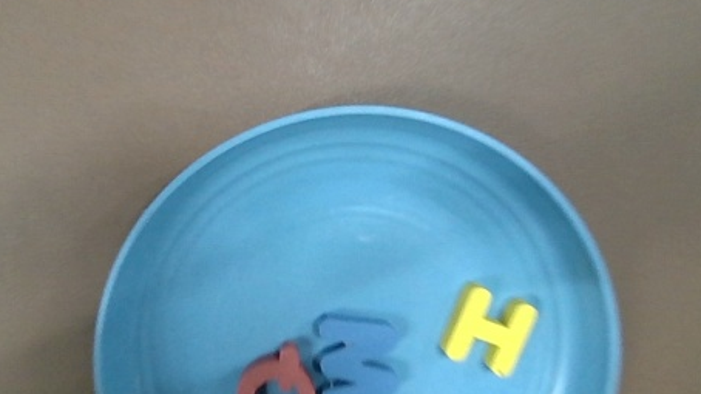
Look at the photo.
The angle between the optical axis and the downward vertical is 10 degrees.
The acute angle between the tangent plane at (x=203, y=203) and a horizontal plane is 27 degrees.
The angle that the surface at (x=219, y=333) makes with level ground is 4 degrees.
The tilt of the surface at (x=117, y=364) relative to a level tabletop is 39 degrees.
